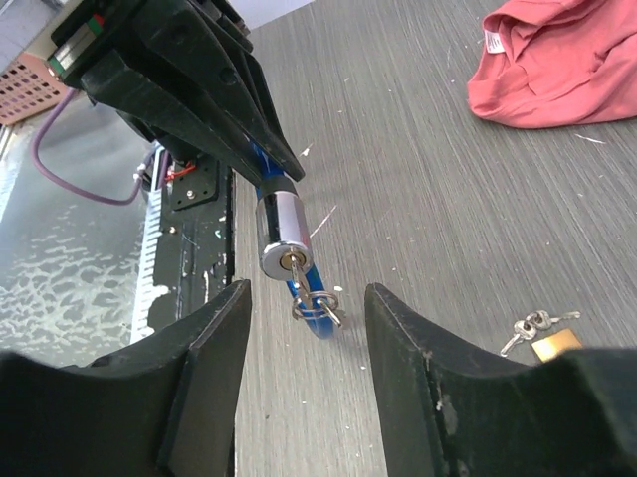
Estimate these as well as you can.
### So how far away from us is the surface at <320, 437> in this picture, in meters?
0.325 m

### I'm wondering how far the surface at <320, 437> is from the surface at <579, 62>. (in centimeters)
43.3 cm

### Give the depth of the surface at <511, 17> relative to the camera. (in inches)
16.6 in

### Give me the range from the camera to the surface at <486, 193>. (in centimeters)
36.9 cm

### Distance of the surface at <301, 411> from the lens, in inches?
13.4 in

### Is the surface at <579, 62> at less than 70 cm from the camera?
yep

